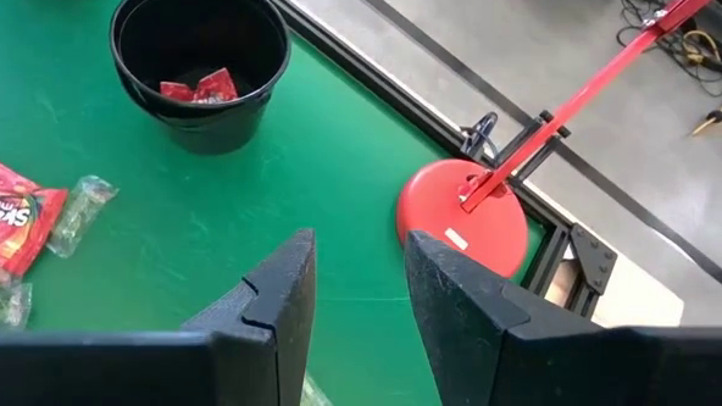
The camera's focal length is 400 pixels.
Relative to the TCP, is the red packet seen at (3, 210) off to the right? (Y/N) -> N
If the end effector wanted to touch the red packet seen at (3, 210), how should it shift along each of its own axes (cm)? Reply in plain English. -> Using the gripper's own axes, the move from the fingertips to the red packet seen at (3, 210) is 29.3 cm left, 8.4 cm down and 21.0 cm forward.
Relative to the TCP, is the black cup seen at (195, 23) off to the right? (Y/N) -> N
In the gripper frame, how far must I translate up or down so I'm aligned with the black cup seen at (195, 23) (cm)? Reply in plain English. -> The TCP, moving up or down in the tool frame to center on the black cup seen at (195, 23), needs to go 6.6 cm up.
